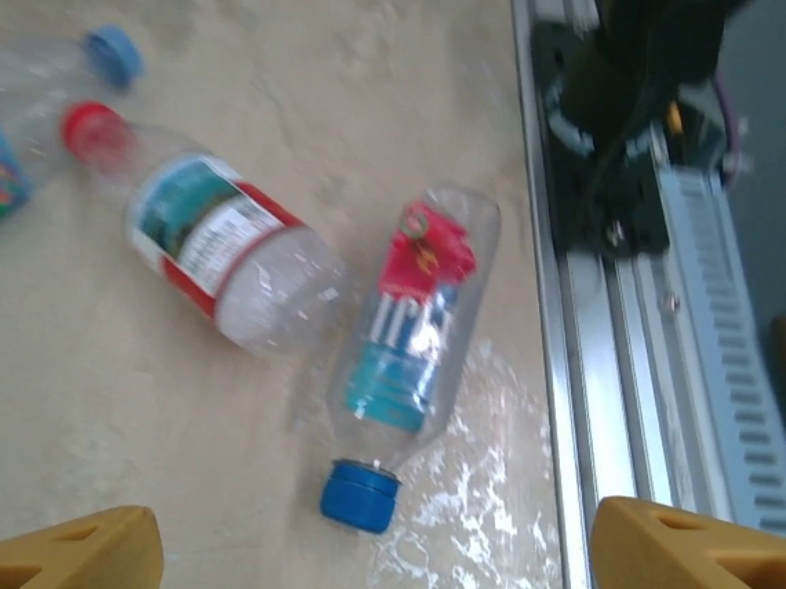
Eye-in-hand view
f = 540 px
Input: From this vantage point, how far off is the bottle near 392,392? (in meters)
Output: 0.222 m
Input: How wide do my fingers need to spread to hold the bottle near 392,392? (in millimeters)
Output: 51 mm
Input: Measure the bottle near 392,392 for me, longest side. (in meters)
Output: 0.160 m
